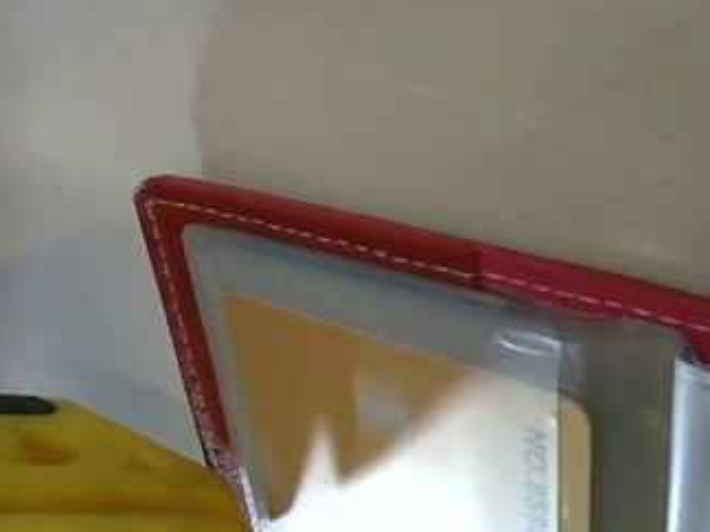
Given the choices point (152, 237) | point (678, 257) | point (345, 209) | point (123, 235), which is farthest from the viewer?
point (123, 235)

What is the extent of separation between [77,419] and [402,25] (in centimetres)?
8.7

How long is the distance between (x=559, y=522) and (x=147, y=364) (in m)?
0.09

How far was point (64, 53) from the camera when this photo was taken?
14.1 cm

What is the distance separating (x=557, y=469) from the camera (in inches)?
3.63

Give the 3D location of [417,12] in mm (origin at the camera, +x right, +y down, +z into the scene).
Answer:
(7, -26, 89)

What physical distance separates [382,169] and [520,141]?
0.067ft

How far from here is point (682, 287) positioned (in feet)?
0.26

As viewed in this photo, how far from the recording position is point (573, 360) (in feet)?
0.28

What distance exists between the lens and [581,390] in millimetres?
86

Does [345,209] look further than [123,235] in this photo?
No

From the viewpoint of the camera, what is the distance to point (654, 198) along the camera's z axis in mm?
78

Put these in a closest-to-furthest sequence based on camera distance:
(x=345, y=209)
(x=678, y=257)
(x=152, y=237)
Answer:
1. (x=678, y=257)
2. (x=345, y=209)
3. (x=152, y=237)

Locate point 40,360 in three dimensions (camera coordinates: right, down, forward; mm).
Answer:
(-70, 22, 203)

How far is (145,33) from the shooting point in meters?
0.12

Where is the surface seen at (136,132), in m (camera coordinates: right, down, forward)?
(-0.032, -0.019, 0.135)

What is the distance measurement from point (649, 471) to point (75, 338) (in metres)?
0.13

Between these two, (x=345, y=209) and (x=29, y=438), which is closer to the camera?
(x=345, y=209)

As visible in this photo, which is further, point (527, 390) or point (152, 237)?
point (152, 237)

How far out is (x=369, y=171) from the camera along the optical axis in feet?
0.34

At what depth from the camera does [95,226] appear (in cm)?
15.7

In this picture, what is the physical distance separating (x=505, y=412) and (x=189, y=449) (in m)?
0.09

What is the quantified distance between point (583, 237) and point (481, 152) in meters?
0.01
